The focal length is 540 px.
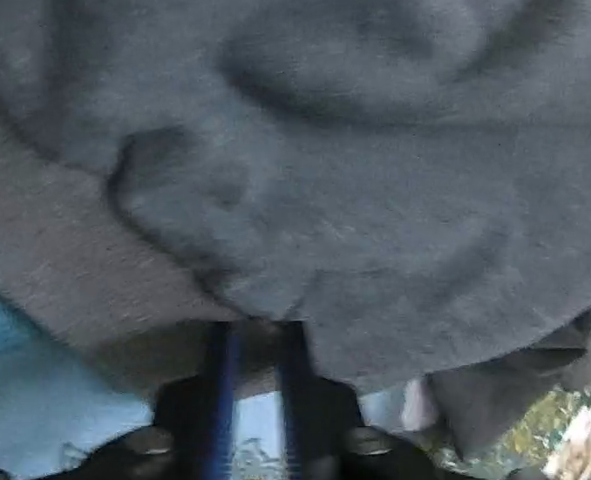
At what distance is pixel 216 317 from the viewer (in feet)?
0.410

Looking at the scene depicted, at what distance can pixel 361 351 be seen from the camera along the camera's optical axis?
0.456ft

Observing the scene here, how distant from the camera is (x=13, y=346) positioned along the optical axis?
115mm

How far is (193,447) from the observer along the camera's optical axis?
81 mm

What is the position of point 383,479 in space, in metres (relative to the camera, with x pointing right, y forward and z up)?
(0.013, 0.073, -0.036)

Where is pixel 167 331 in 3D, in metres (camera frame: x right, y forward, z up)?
(-0.030, 0.123, -0.022)

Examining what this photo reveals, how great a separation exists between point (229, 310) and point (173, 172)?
0.037 meters

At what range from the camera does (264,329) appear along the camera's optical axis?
0.128 metres

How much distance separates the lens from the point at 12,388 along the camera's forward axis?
0.117m

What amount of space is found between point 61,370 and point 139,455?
0.058 m

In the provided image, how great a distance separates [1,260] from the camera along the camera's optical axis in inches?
4.03

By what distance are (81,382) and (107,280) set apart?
3.5 cm

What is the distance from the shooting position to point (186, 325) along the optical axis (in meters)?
0.124

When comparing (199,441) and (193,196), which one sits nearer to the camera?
(199,441)

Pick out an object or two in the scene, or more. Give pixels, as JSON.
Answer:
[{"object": "grey garment", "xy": [158, 2]}]

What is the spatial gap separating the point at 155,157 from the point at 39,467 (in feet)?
0.300

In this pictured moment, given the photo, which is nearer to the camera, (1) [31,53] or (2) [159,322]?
(1) [31,53]
